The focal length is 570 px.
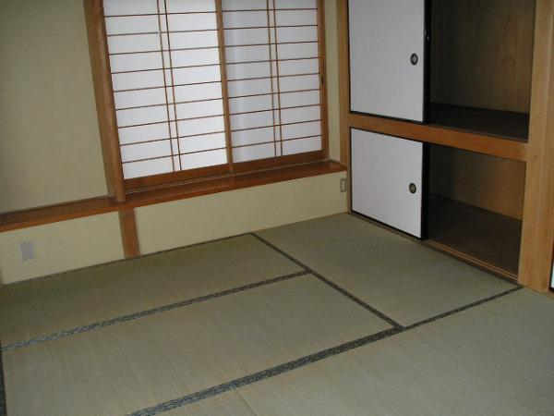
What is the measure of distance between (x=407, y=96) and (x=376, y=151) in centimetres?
59

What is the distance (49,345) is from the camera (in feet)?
10.2

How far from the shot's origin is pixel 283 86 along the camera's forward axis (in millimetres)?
4965

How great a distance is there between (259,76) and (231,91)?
0.29 meters

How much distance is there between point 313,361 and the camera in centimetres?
282

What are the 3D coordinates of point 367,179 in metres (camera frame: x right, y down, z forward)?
(0.77, -0.24, 4.87)

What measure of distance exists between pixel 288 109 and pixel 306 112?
0.61ft

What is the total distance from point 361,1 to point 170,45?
1535 millimetres

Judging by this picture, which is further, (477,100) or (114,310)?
(477,100)

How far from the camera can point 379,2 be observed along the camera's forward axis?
4309mm

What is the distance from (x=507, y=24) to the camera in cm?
449

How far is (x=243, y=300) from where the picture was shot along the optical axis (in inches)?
139

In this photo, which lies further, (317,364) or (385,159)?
(385,159)

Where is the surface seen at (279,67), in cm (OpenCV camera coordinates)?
(2, -120, 490)

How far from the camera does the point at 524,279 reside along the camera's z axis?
3.53m

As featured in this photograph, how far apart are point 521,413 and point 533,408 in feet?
0.23

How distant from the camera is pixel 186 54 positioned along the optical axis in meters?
4.47

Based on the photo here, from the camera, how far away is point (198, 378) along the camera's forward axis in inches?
108

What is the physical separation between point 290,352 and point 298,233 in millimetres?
1844

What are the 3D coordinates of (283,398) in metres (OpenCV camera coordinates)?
(0.03, 0.84, 2.54)

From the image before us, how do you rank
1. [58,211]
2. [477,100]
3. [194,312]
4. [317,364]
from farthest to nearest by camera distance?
[477,100] → [58,211] → [194,312] → [317,364]

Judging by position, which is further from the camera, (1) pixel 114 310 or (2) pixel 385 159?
(2) pixel 385 159

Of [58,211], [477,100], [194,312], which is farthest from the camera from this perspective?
[477,100]
